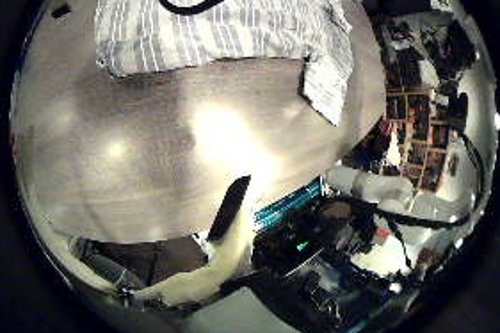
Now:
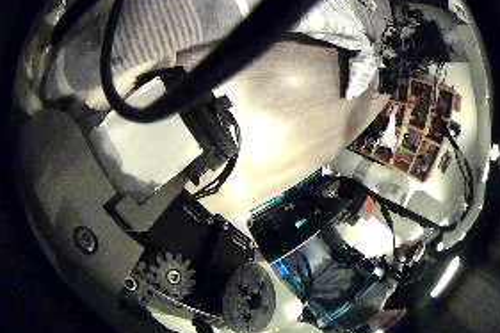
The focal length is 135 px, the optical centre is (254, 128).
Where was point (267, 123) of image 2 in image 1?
[249, 131]
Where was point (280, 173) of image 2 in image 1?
[267, 182]
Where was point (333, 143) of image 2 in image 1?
[321, 155]
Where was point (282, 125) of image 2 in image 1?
[263, 134]
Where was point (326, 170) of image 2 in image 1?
[324, 189]
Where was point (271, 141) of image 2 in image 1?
[254, 148]
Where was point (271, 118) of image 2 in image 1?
[252, 127]
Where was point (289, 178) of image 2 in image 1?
[278, 189]
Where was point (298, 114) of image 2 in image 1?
[277, 125]
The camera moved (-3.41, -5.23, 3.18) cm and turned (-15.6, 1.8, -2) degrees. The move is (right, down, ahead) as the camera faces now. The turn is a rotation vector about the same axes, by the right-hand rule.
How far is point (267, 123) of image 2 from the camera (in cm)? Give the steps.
In image 1: (249, 131)
Lens distortion: small
With the camera's turn undone = (249, 131) rotated by (15.6, -1.8, 2) degrees = (245, 93)
Shift in y = 93 - 123 = -30 px
Pixels from centre = 93 - 128 = -35 px
Depth = (focal length · move down - pixels from centre · move ahead) / shift = (135 · (-5.23) - (-35) · 3.18) / (-30) = (-706.05 - (-111.3)) / (-30) = -594.75 / (-30) = 19.8 cm
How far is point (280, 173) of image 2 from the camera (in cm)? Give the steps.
In image 1: (267, 182)
Lens distortion: small
With the camera's turn undone = (267, 182) rotated by (15.6, -1.8, 2) degrees = (261, 143)
Shift in y = 143 - 173 = -30 px
Pixels from centre = 143 - 128 = 15 px
Depth = (focal length · move down - pixels from centre · move ahead) / shift = (135 · (-5.23) - 15 · 3.18) / (-30) = (-706.05 - 47.7) / (-30) = -753.75 / (-30) = 25.1 cm
